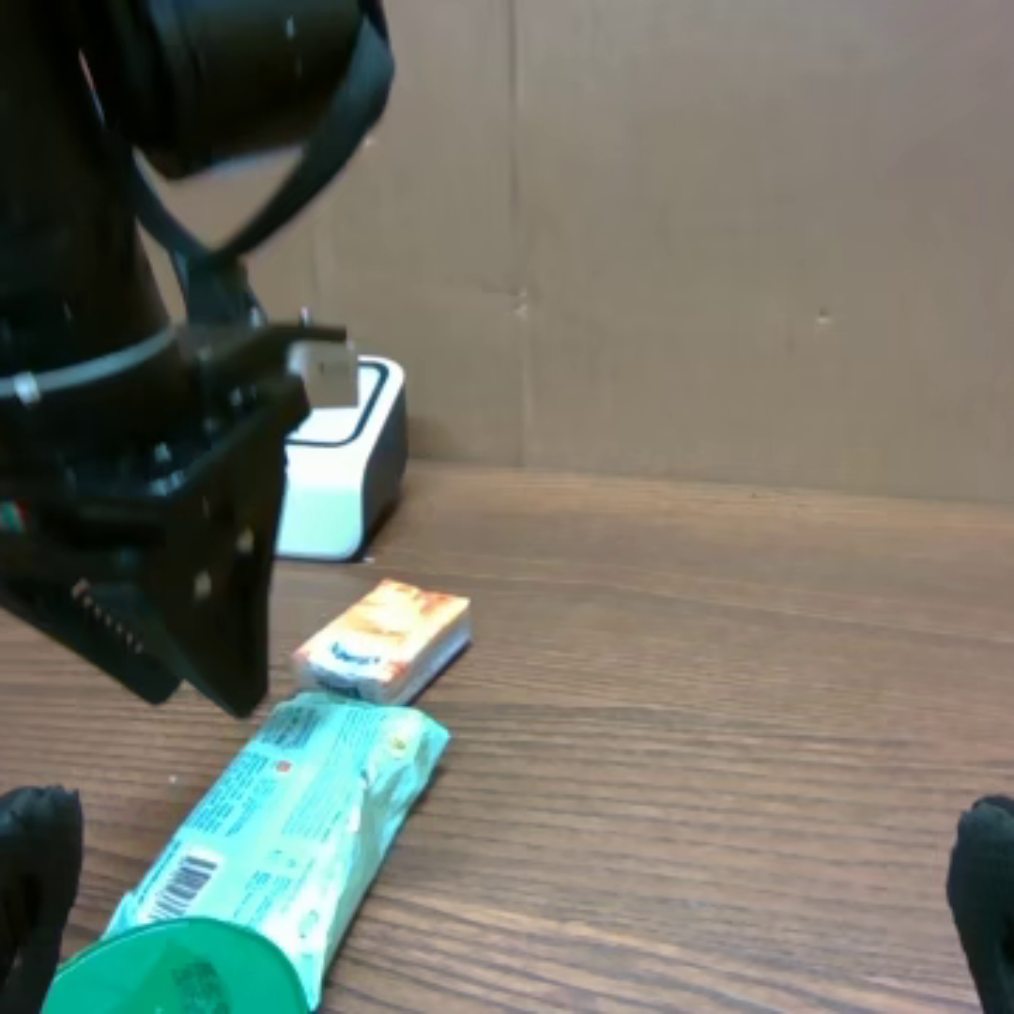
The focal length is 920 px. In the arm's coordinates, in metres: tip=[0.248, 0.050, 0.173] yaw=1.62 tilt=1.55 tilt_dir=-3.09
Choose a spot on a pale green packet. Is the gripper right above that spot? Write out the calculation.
Pale green packet: pixel (280, 846)
Where the gripper would land: below the image
Error right in the image ~ -0.085 m
Error up in the image ~ 0.156 m
Image right, in the arm's axes = (cos(yaw), sin(yaw)) = (cos(1.62), sin(1.62)) = (-0.049, 0.999)
Image up, in the arm's axes = (-sin(yaw), cos(yaw)) = (-0.999, -0.049)
Move = error right * image right + error up * image up = -0.085 * (-0.049, 0.999) + 0.156 * (-0.999, -0.049) = (-0.152, -0.093) m
New position = tip + move = (0.248, 0.050) + (-0.152, -0.093) = (0.096, -0.043) m
Distance to move = sqrt((-0.152)**2 + (-0.093)**2) = 0.178 m
Lined up (within 0.02 m)? 0.178 >= 0.02, so no
